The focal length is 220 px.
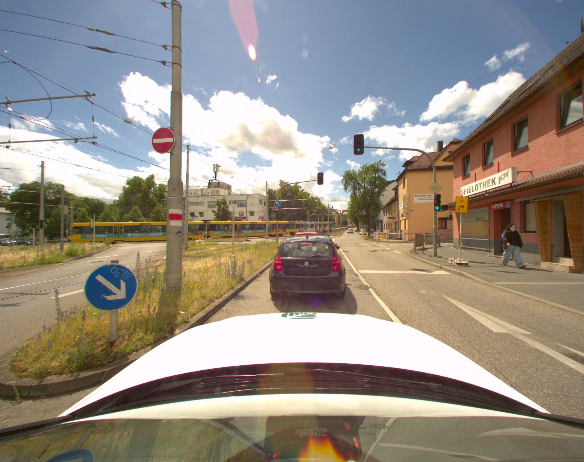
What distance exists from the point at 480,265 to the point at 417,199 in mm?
19875

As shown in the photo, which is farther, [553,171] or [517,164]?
[517,164]

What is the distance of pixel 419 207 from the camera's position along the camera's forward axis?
85.4 feet

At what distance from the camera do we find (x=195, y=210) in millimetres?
75117

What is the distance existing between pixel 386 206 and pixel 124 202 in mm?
75406

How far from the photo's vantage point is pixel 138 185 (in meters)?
69.3

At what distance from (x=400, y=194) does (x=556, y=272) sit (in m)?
24.4

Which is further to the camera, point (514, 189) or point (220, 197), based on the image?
point (220, 197)

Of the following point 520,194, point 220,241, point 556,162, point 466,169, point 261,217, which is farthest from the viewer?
point 261,217

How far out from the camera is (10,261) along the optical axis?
33.3 feet

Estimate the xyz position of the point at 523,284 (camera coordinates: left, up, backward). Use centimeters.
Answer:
(-602, -142, -580)

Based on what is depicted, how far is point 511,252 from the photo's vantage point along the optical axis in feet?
26.9

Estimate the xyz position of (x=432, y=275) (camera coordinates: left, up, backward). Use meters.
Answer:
(-4.58, -1.50, -7.34)

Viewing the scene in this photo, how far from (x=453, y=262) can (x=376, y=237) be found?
21627mm

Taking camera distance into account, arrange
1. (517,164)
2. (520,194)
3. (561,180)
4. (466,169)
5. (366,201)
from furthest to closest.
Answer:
(366,201) > (466,169) > (517,164) > (520,194) > (561,180)

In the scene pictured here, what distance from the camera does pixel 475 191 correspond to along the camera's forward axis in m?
11.2

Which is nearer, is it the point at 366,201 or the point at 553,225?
the point at 553,225

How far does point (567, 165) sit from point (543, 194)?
115 centimetres

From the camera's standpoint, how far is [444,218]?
25.6m

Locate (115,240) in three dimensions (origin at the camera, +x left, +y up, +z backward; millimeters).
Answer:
(28136, -1637, -34097)

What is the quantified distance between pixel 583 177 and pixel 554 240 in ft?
10.00

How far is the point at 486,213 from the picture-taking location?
1178 centimetres

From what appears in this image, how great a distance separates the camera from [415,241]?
12.7 meters
